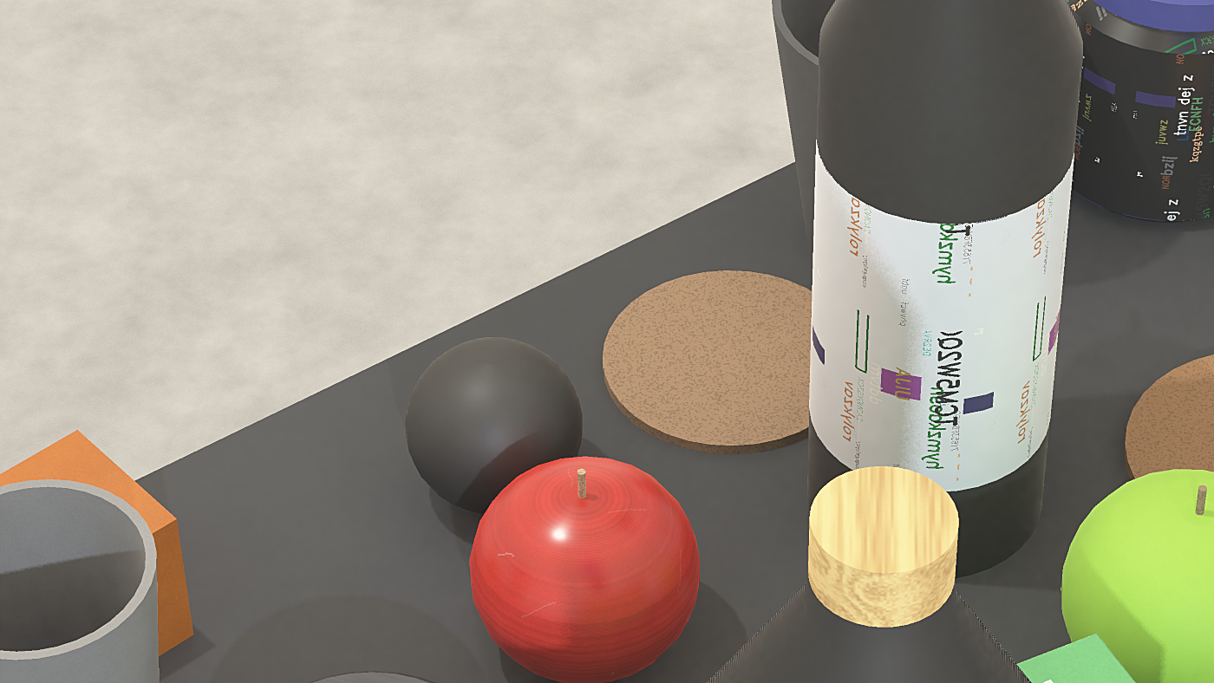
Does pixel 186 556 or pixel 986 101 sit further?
pixel 186 556

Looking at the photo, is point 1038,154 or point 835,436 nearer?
point 1038,154

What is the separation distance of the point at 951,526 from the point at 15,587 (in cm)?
39.5

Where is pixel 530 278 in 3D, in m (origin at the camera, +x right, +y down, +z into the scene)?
(-0.054, -0.045, 2.541)

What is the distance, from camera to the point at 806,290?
1227 mm

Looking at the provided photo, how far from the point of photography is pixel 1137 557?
1050 mm

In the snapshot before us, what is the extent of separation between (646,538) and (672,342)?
0.154 m

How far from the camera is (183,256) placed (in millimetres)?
2566

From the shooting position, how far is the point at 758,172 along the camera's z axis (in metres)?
2.621

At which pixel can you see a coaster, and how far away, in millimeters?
(714, 361), 1202 millimeters

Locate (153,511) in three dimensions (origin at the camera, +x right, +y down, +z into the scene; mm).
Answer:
(-138, 52, 1089)

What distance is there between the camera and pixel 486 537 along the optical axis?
42.50 inches

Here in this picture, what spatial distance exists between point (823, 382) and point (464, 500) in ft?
0.399

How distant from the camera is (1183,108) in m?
1.212

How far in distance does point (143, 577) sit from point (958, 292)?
0.252 m

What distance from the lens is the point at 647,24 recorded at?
275.1 centimetres

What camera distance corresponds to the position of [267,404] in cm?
245.3
